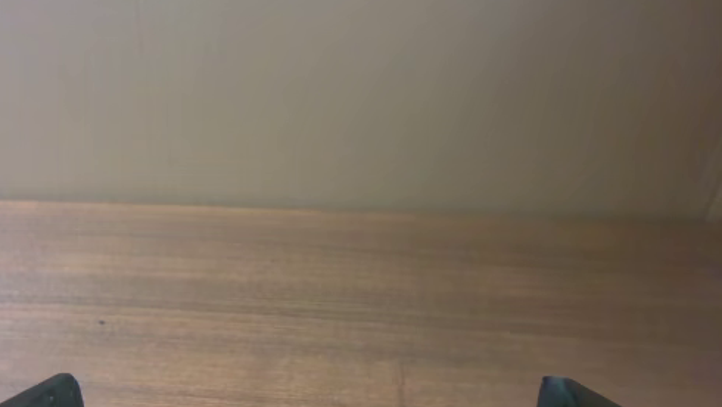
- estimated 3D distance, the point at (531, 307) to the point at (531, 384) (cm): 11
- the point at (531, 384) z-depth (cm): 36
- viewer distance to the point at (373, 326) (cm): 41
- depth to the point at (531, 307) (cm): 45
- Euclidean distance the point at (47, 390) to the point at (694, 359) (cm): 46
- closest between the point at (680, 188) and the point at (464, 384): point at (464, 384)
